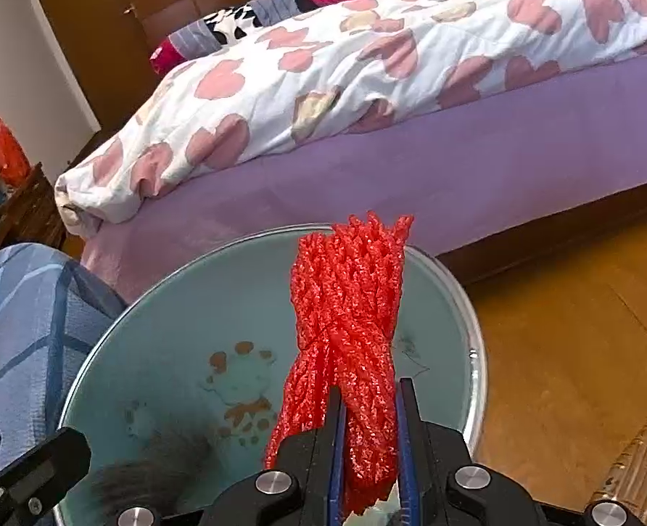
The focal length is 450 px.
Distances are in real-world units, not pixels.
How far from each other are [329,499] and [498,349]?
838 millimetres

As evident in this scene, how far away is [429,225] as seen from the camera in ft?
2.695

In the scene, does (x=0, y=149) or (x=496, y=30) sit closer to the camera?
(x=496, y=30)

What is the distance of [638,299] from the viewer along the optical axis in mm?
773

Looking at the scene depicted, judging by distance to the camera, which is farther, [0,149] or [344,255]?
[0,149]

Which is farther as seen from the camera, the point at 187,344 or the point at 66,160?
the point at 66,160

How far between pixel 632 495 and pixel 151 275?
812 millimetres

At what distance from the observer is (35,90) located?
278.2 centimetres

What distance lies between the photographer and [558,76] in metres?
0.669

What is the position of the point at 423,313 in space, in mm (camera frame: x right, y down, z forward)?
(50, 25, 220)

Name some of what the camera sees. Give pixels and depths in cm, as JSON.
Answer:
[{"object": "bowl", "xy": [167, 344], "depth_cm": 27.7}]

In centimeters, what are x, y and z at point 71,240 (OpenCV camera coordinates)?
(-131.0, -12.8, 206.1)

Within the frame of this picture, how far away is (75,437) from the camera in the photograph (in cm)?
12.8

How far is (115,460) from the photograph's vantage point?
0.225m

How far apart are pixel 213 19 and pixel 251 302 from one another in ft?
4.933

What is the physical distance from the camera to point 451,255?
35.34 inches

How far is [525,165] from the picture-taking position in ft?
2.528

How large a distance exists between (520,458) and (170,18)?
3.296m
